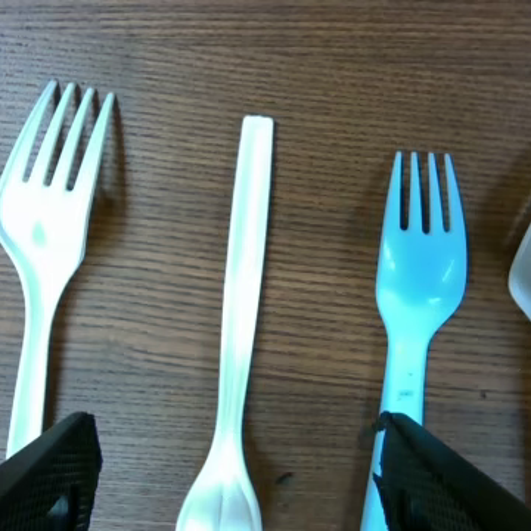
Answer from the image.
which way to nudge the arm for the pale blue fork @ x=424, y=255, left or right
Right
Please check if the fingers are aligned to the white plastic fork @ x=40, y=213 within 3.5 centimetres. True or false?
False
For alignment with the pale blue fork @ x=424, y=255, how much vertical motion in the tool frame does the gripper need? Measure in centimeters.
1.5 centimetres up
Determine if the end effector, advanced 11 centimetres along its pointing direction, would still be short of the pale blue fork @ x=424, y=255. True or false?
False
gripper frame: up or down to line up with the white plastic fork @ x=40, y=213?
Up
